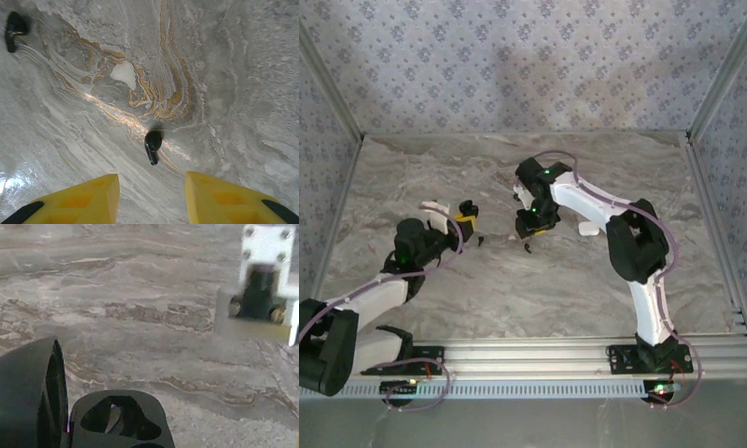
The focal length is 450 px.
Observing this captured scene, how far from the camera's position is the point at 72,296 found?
42.3 cm

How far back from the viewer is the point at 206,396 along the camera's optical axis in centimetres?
37.1

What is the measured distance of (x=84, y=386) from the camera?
1.095ft

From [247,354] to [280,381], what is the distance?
41 mm

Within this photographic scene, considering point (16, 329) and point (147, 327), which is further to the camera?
point (147, 327)

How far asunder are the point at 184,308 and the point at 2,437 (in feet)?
1.357

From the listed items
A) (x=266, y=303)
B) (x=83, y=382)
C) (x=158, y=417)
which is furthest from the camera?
(x=83, y=382)

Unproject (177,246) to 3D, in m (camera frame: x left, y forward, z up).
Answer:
(-0.036, 0.591, 0.116)

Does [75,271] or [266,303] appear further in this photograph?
[75,271]

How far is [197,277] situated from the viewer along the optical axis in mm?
537

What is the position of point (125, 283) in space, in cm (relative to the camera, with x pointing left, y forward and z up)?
(2.6, 47.2, 5.4)

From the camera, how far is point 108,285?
0.458 m

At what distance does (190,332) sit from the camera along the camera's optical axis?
440 mm

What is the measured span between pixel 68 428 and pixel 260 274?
129 mm

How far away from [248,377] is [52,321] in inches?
7.19

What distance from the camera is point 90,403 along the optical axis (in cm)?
9.3

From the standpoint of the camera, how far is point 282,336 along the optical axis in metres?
0.204

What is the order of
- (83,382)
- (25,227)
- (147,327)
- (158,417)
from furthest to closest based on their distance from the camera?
(25,227), (147,327), (83,382), (158,417)

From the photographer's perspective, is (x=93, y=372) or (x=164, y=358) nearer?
(x=93, y=372)

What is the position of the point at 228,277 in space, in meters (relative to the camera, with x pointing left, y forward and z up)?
(-0.096, 0.564, 0.071)

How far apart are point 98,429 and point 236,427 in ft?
0.913

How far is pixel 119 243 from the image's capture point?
543 mm

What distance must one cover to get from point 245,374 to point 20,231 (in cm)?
28.5
